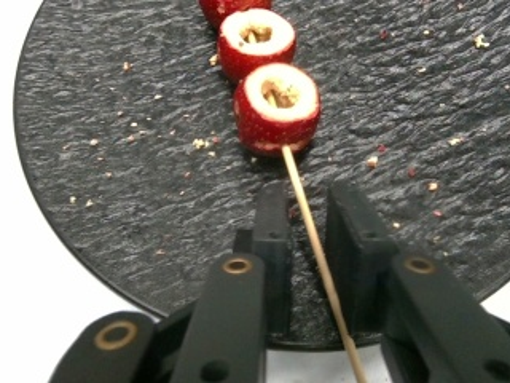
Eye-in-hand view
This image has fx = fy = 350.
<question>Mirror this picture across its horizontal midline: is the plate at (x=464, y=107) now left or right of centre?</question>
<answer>Right</answer>
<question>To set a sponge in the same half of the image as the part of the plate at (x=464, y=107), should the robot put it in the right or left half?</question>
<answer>Right</answer>
